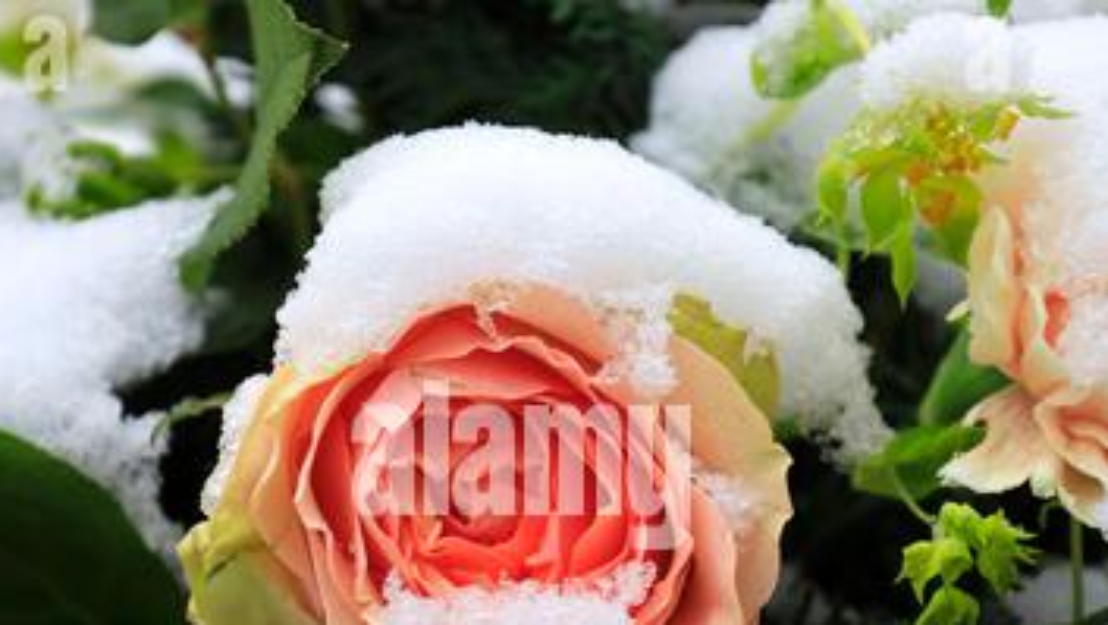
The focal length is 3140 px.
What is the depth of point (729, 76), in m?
0.525
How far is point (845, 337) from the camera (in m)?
0.453
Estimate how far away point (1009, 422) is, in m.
0.435
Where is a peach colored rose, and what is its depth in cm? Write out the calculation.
Position in the image: (362, 557)
Edge pixels: (224, 488), (758, 607)
Span in pixels = sqrt((758 - 224)**2 + (607 - 488)**2) = 547 px
Real span ~ 7.3 cm
Distance from the camera = focal length * real span / span in pixels = 3140 * 7.3 / 547 = 41.9 cm
